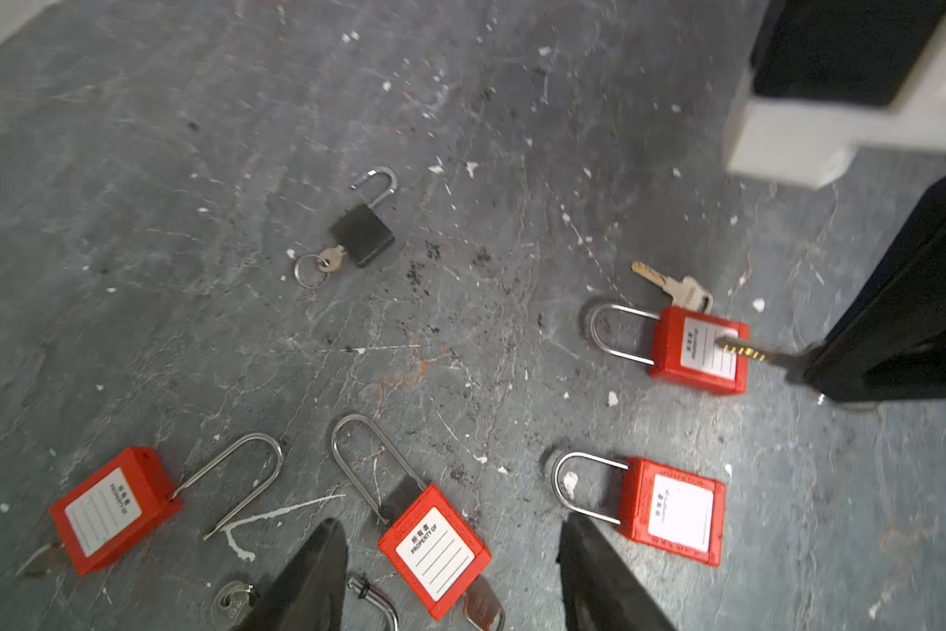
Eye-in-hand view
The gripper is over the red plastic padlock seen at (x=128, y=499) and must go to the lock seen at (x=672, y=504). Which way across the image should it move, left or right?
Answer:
right
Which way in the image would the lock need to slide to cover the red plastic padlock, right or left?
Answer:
left
